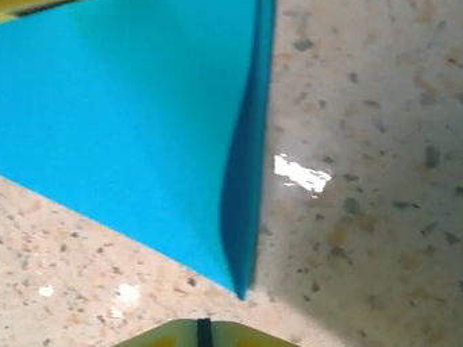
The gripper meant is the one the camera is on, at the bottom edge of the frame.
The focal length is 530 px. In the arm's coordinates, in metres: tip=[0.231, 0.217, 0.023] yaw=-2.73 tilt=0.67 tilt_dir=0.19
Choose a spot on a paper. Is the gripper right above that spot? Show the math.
Paper: at (128, 118)
Going straight down, the gripper lands at: (259, 298)
Gap right in the image ≈ -0.033 m
Gap up in the image ≈ 0.033 m
Image right, in the arm's axes = (cos(yaw), sin(yaw)) = (cos(-2.73), sin(-2.73)) = (-0.916, -0.400)
Image up, in the arm's axes = (-sin(yaw), cos(yaw)) = (0.400, -0.916)
Move = gap right × image right + gap up × image up = -0.033 × (-0.916, -0.400) + 0.033 × (0.400, -0.916) = (0.043, -0.017) m
Goal = tip + move = (0.231, 0.217) + (0.043, -0.017) = (0.274, 0.200) m
Distance to move = √(0.043² + (-0.017)²) = 0.046 m
Lined up (within 0.02 m)? 0.046 ≥ 0.02, so no
